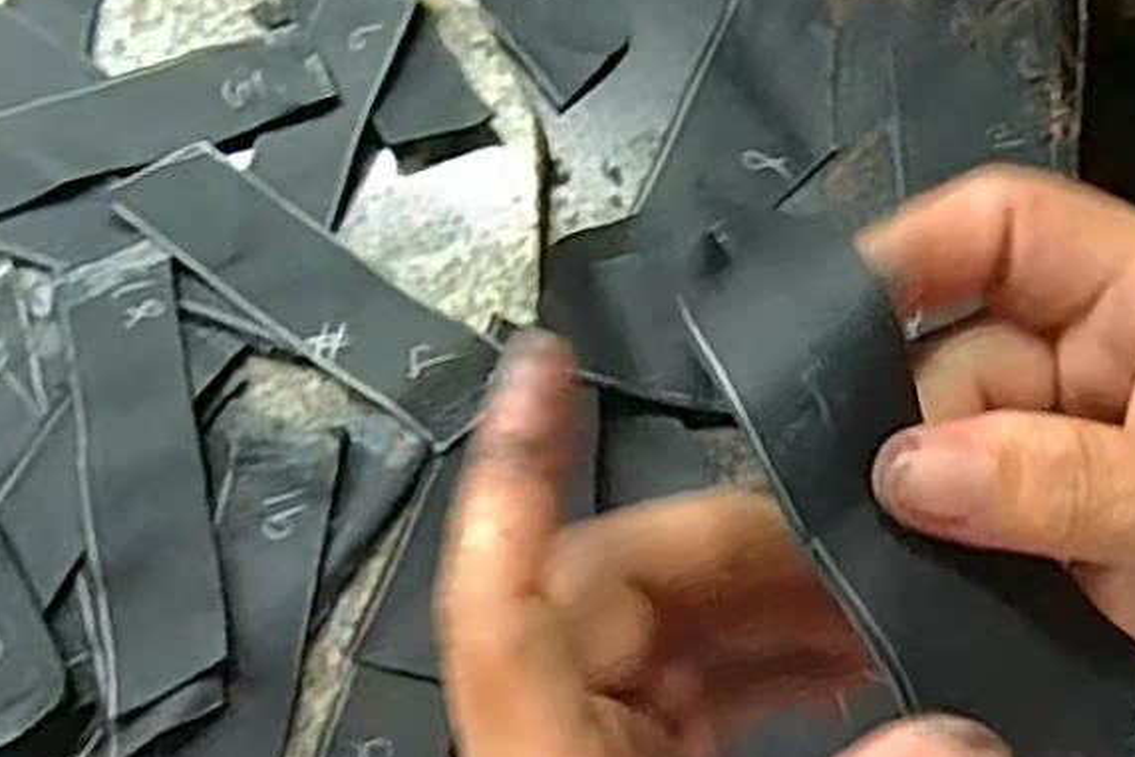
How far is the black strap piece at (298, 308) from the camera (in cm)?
32.5
